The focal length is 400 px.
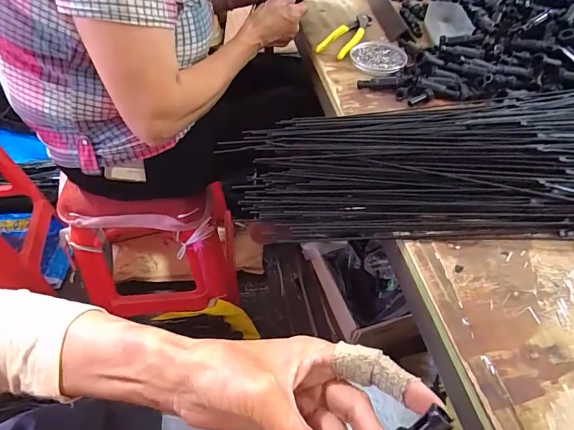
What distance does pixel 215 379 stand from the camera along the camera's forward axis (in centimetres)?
23.2

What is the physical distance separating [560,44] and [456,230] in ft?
1.37

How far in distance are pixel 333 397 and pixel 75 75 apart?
1.896ft

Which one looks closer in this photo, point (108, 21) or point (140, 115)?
point (108, 21)

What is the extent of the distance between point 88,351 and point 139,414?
5.51 inches

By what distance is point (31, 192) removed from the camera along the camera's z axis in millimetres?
1187

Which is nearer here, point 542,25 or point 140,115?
point 140,115

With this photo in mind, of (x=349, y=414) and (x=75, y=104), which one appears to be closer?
(x=349, y=414)

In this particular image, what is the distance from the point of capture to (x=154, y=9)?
0.51m

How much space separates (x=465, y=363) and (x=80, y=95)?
24.42 inches

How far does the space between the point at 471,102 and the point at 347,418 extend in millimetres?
491

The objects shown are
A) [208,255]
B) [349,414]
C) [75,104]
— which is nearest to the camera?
[349,414]

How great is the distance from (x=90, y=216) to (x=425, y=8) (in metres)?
0.77

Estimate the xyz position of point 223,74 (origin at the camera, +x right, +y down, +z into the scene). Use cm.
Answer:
(-9.9, -21.7, 61.6)

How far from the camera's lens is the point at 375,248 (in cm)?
105.4

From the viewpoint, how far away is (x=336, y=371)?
251mm

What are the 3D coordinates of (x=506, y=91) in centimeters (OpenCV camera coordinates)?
(31.5, -17.7, 57.3)

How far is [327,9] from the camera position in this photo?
78.6 cm

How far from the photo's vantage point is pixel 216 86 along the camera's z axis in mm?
614

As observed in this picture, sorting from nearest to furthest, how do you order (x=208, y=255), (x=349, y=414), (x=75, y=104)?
(x=349, y=414)
(x=75, y=104)
(x=208, y=255)

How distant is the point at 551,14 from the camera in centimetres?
64.3

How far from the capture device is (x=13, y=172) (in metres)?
1.13

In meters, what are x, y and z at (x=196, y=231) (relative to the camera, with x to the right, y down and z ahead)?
(-0.199, 0.036, 0.871)
